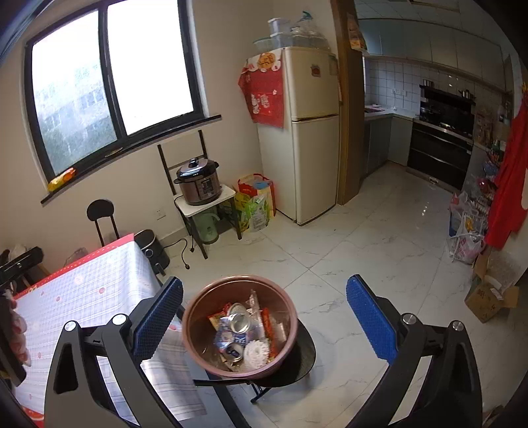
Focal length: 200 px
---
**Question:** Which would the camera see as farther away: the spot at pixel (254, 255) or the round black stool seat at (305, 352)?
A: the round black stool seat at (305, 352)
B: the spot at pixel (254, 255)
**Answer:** B: the spot at pixel (254, 255)

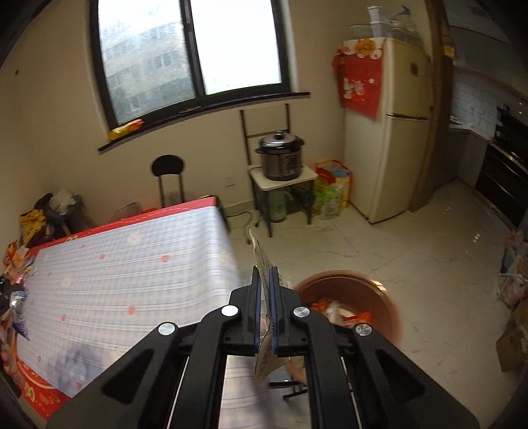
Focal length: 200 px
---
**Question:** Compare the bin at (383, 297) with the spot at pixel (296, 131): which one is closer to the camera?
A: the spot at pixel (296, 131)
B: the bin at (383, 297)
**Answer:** B: the bin at (383, 297)

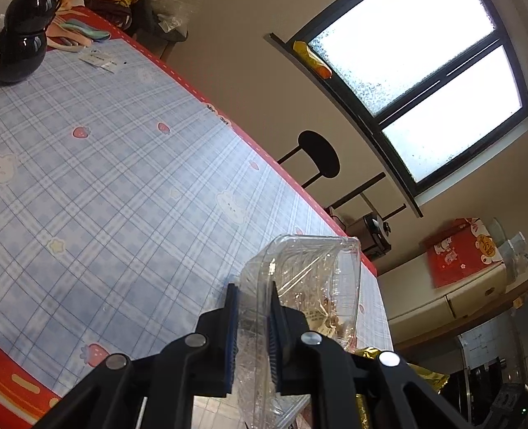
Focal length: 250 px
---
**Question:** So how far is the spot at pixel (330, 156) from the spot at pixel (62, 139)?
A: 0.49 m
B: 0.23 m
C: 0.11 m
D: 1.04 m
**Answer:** D: 1.04 m

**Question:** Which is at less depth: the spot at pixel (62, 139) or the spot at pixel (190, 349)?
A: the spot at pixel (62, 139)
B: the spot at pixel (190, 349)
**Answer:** B: the spot at pixel (190, 349)

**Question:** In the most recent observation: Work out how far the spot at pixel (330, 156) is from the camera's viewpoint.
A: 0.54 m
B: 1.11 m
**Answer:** B: 1.11 m

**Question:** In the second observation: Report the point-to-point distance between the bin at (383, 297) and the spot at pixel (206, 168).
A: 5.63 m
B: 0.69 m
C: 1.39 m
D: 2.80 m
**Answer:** C: 1.39 m

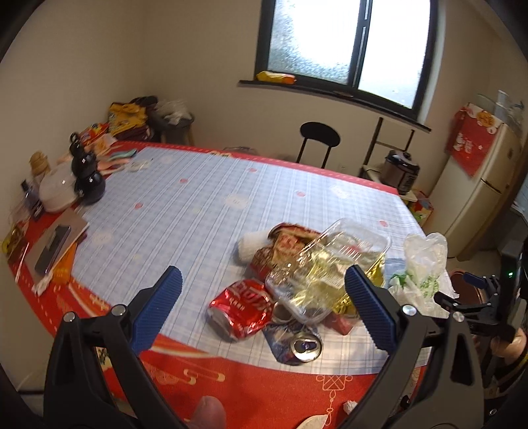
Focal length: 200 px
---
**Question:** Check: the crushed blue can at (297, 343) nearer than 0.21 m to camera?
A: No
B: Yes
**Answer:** A: No

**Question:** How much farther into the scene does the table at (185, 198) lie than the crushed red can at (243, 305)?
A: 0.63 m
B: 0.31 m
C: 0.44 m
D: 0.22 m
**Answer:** D: 0.22 m

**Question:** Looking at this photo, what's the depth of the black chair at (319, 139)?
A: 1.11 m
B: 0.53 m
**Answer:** A: 1.11 m

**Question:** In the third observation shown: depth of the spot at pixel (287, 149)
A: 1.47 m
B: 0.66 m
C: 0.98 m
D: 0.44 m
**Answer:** A: 1.47 m

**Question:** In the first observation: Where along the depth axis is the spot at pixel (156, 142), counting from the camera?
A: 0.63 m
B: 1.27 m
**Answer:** B: 1.27 m

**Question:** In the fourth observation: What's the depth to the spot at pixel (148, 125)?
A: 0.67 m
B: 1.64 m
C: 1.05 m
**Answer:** C: 1.05 m

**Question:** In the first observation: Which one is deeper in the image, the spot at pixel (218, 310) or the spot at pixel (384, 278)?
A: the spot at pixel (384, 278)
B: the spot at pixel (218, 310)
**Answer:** A: the spot at pixel (384, 278)

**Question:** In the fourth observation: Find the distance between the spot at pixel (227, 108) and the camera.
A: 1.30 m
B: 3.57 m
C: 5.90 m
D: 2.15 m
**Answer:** A: 1.30 m

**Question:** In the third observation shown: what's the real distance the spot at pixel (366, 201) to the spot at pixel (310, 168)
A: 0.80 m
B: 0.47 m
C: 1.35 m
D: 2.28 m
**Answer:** B: 0.47 m

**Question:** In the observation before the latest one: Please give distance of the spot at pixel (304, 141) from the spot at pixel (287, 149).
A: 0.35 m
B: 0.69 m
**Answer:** A: 0.35 m

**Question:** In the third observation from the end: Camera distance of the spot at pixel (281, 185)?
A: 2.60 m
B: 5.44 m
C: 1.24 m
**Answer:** C: 1.24 m

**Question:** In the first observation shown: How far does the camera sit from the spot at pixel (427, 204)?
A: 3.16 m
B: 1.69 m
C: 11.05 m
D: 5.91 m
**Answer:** B: 1.69 m

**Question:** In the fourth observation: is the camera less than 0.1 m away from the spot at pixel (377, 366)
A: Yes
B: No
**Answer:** B: No

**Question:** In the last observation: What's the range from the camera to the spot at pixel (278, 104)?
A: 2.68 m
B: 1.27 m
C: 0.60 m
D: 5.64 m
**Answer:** B: 1.27 m

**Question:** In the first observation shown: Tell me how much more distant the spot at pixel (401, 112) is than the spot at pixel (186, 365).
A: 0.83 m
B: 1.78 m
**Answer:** B: 1.78 m

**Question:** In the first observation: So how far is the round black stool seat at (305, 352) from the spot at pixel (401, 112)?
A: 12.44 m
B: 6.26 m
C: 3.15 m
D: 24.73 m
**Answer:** C: 3.15 m

